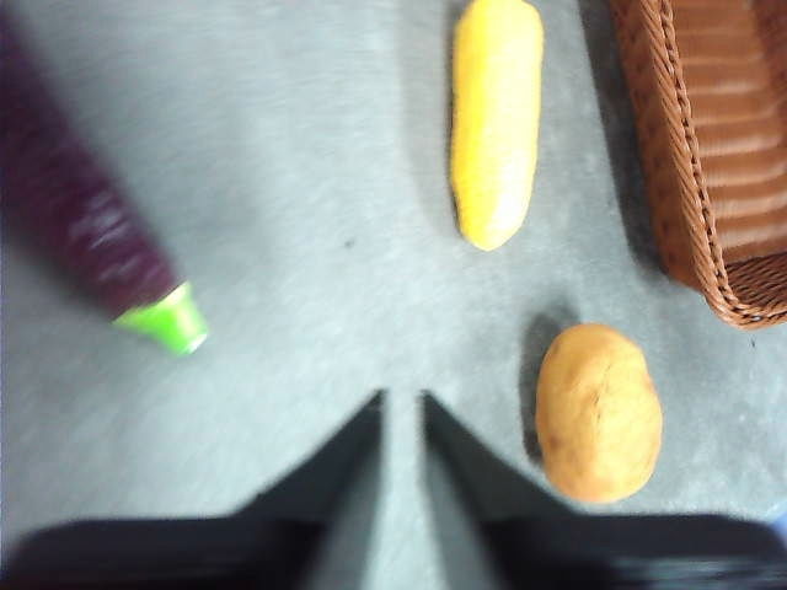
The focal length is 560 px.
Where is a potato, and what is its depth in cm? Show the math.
Location: (597, 402)
Endpoints: (599, 325), (599, 502)
Size in pixels = 502 - 325 = 177 px
True size ≈ 8.9 cm
Depth = focal length × true size / size in pixels = 560 × 8.9 / 177 = 28.2 cm
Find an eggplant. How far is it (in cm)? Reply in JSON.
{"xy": [64, 199], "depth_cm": 18.9}
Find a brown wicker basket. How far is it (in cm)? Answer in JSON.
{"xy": [703, 60], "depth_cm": 39.1}
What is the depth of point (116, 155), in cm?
22.3
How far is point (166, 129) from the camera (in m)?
0.233
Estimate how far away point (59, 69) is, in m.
0.216
